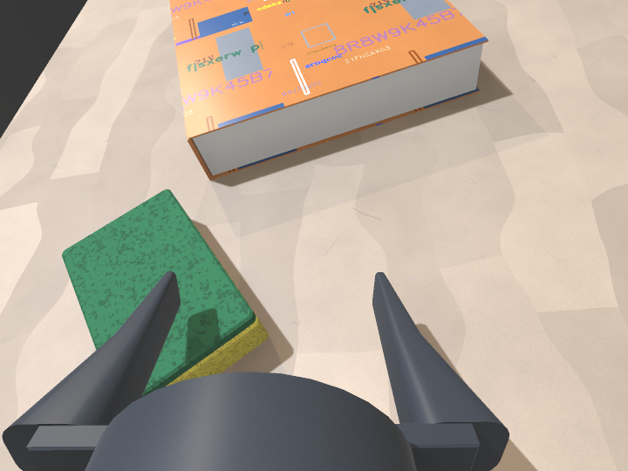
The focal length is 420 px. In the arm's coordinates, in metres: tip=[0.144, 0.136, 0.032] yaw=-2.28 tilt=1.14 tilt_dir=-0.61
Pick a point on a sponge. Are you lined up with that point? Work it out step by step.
Sponge: at (136, 267)
Spot straight below the gripper: (294, 321)
Error right in the picture ≈ -0.065 m
Error up in the picture ≈ 0.019 m
Picture right, in the arm's axes = (cos(yaw), sin(yaw)) = (cos(-2.28), sin(-2.28)) = (-0.651, -0.759)
Picture up, in the arm's axes = (-sin(yaw), cos(yaw)) = (0.759, -0.651)
Move = error right × picture right + error up × picture up = -0.065 × (-0.651, -0.759) + 0.019 × (0.759, -0.651) = (0.057, 0.037) m
Goal = tip + move = (0.144, 0.136) + (0.057, 0.037) = (0.201, 0.173) m
Distance to move = √(0.057² + 0.037²) = 0.068 m
Lined up (within 0.02 m)? 0.068 ≥ 0.02, so no
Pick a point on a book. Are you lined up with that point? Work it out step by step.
Book: at (312, 71)
Spot straight below the gripper: (294, 321)
Error right in the picture ≈ 0.014 m
Error up in the picture ≈ 0.131 m
Picture right, in the arm's axes = (cos(yaw), sin(yaw)) = (cos(-2.28), sin(-2.28)) = (-0.651, -0.759)
Picture up, in the arm's axes = (-sin(yaw), cos(yaw)) = (0.759, -0.651)
Move = error right × picture right + error up × picture up = 0.014 × (-0.651, -0.759) + 0.131 × (0.759, -0.651) = (0.090, -0.096) m
Goal = tip + move = (0.144, 0.136) + (0.090, -0.096) = (0.234, 0.040) m
Distance to move = √(0.090² + (-0.096)²) = 0.132 m
Lined up (within 0.02 m)? 0.132 ≥ 0.02, so no
